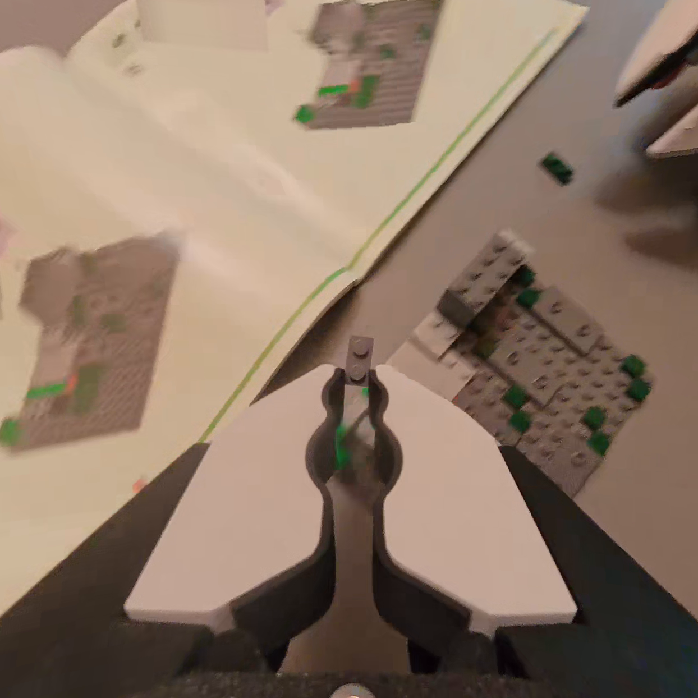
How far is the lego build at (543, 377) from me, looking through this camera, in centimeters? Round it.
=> Approx. 20 centimeters
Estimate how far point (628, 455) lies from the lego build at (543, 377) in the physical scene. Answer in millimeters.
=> Approx. 52 millimeters
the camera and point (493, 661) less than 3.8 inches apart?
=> Yes
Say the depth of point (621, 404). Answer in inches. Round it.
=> Approx. 8 inches
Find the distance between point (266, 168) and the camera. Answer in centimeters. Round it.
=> Approx. 23 centimeters
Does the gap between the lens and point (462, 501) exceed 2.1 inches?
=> Yes
